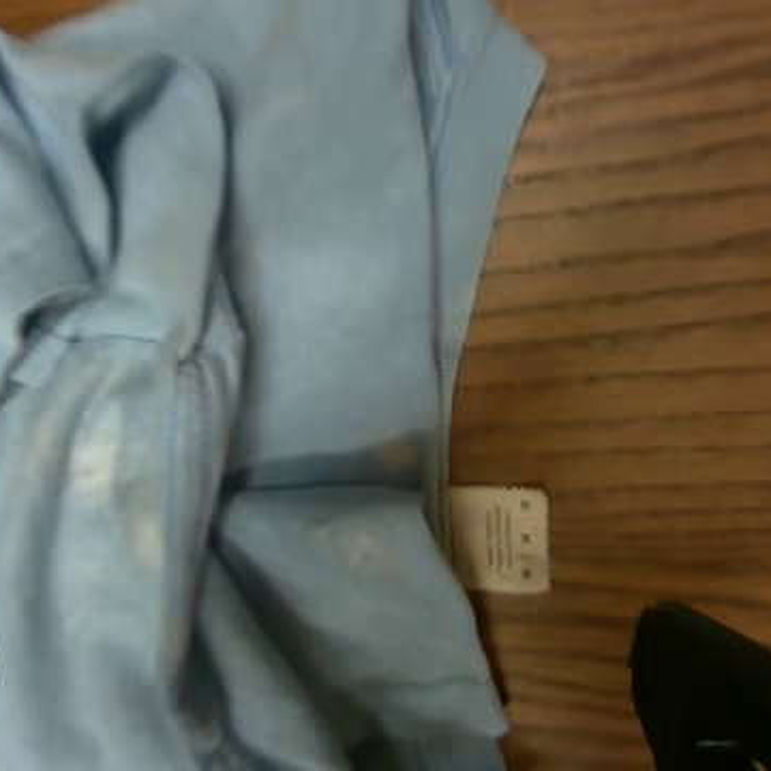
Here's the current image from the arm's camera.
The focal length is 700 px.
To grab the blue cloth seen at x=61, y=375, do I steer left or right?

left

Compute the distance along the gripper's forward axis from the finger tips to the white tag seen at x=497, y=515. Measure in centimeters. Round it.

7

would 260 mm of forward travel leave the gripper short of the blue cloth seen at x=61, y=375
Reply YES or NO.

NO

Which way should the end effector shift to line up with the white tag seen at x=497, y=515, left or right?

right

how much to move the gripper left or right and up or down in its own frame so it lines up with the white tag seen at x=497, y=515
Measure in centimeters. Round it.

5 to the right, 3 down

